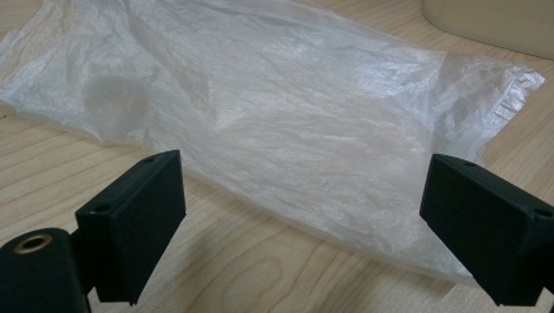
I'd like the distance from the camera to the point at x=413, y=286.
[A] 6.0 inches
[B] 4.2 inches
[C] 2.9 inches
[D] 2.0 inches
B
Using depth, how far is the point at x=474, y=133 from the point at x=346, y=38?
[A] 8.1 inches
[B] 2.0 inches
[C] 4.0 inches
C
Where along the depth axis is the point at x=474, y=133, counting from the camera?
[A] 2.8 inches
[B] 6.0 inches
B
